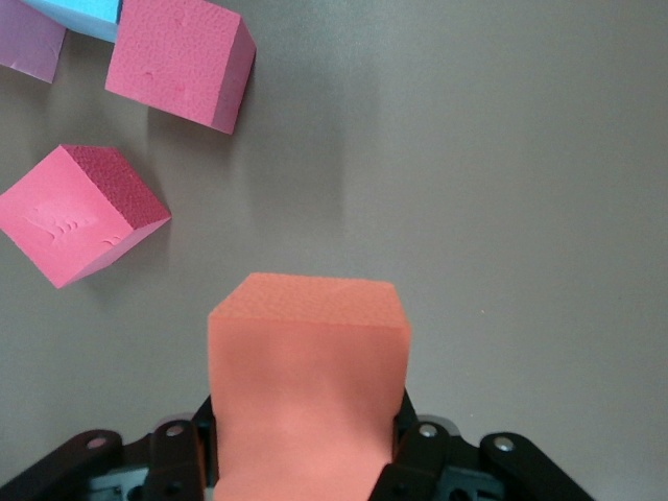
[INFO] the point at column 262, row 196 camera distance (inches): 11
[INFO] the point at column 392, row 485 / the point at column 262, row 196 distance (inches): 9
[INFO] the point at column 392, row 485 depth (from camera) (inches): 3
